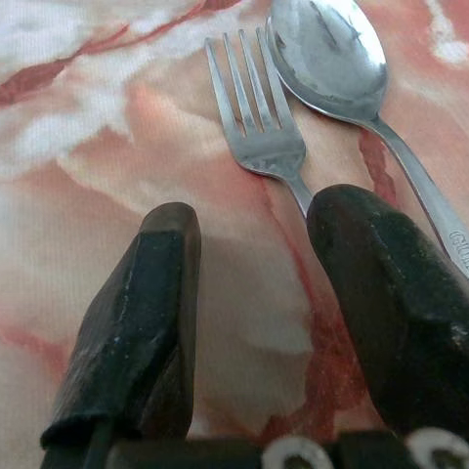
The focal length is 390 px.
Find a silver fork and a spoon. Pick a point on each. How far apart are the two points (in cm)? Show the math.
Silver fork: pixel (273, 150), depth ≈ 12.2 cm
Spoon: pixel (324, 44), depth ≈ 12.6 cm
Offset across the image ≈ 4.0 cm
Depth offset = 12.6 - 12.2 = 0.4 cm
Total distance = √(offset across the image² + depth offset²) = √(4.0² + 0.4²) = 4.0 cm
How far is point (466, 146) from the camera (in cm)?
12.8
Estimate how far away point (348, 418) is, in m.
0.087
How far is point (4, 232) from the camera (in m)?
0.112
